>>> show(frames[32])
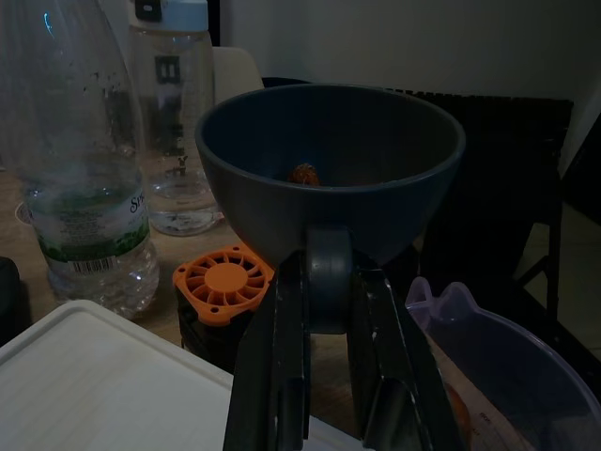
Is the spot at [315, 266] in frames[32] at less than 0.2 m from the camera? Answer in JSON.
{"value": true}

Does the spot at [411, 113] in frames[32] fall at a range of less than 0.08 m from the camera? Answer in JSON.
{"value": false}

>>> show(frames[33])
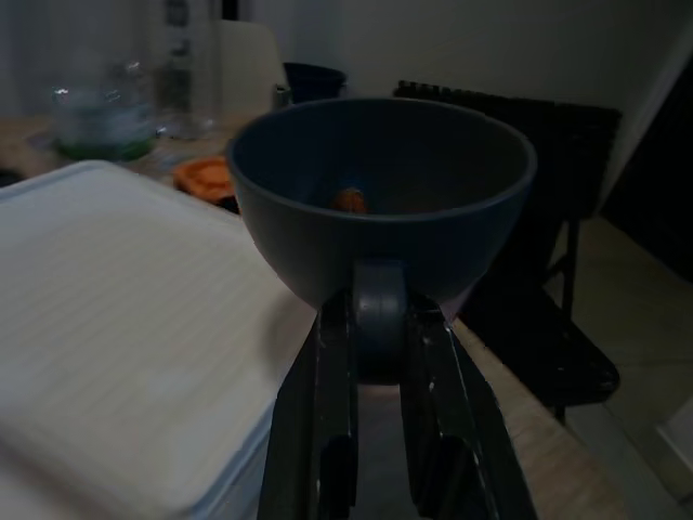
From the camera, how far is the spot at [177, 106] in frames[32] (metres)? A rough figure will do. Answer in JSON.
{"value_m": 0.35}

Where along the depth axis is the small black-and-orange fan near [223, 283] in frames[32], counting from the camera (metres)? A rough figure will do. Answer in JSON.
{"value_m": 0.25}

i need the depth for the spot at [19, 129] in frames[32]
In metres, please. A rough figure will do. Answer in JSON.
{"value_m": 0.21}

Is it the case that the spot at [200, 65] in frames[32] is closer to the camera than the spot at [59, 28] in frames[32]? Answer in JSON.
{"value": false}

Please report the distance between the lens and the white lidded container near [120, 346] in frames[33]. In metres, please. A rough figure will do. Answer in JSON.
{"value_m": 0.18}

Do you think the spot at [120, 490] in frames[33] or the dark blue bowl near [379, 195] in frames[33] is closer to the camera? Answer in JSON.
{"value": "spot at [120, 490] in frames[33]"}

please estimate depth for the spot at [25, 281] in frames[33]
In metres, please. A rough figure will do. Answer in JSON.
{"value_m": 0.20}

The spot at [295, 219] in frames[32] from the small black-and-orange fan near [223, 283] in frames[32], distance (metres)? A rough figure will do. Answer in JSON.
{"value_m": 0.15}

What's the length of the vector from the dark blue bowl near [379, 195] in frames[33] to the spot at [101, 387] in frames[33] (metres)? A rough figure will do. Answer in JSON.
{"value_m": 0.13}

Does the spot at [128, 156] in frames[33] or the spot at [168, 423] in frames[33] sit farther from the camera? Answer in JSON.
{"value": "spot at [128, 156] in frames[33]"}

